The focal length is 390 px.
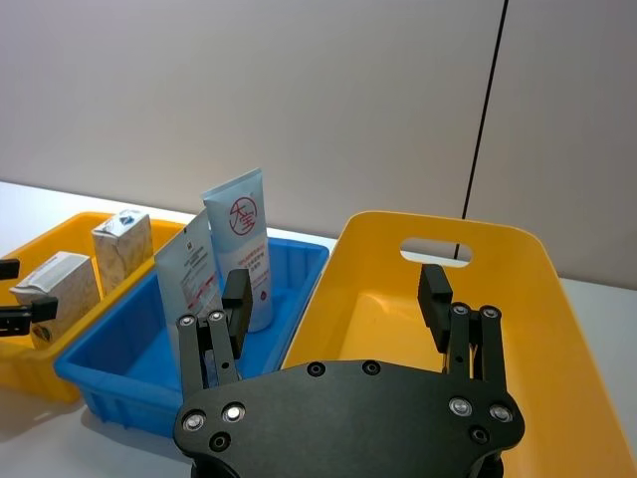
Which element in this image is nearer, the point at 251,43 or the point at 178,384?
the point at 178,384

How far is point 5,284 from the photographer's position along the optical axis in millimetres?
444

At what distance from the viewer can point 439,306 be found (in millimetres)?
162

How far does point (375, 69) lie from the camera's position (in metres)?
0.461

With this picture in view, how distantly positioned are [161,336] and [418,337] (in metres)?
0.282

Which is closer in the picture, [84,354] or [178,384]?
[84,354]

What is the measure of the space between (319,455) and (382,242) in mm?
340

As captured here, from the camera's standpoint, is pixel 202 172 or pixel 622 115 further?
pixel 202 172

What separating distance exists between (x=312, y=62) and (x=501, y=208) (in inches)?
11.94

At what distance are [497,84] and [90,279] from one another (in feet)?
1.553

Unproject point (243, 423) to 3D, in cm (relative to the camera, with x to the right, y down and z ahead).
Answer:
(-2.1, 5.2, 10.8)

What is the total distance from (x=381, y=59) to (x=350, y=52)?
0.124 feet

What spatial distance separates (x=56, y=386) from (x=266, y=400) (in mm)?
332

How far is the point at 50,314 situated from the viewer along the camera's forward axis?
31.8 cm

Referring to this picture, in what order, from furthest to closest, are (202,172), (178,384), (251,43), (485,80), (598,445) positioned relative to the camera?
(202,172)
(251,43)
(485,80)
(178,384)
(598,445)

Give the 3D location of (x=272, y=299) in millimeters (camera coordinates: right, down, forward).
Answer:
(-61, 78, 492)

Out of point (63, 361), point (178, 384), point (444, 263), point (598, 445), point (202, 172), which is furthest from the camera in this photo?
point (202, 172)

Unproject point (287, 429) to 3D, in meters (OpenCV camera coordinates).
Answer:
(-0.009, 0.052, 0.106)

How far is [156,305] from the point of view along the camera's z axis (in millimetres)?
424

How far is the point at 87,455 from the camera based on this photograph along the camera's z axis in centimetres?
32.3

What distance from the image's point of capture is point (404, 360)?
40.2 cm

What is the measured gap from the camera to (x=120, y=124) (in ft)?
2.058

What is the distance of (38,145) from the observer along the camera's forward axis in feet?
2.328
